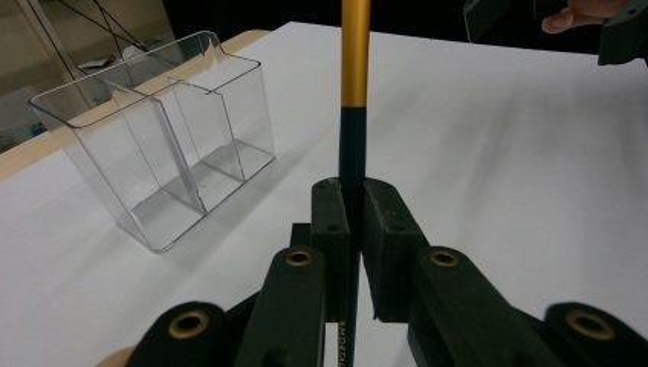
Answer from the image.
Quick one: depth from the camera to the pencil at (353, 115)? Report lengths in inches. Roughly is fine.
I'd say 3 in.
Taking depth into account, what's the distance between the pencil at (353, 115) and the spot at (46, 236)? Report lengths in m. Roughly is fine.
~0.27 m
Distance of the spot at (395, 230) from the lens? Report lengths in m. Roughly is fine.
It's roughly 0.07 m from the lens.
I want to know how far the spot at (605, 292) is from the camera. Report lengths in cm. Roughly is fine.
Looks like 19 cm.
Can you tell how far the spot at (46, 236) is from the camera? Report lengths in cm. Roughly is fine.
The spot at (46, 236) sits about 24 cm away.
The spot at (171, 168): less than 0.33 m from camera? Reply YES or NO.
YES
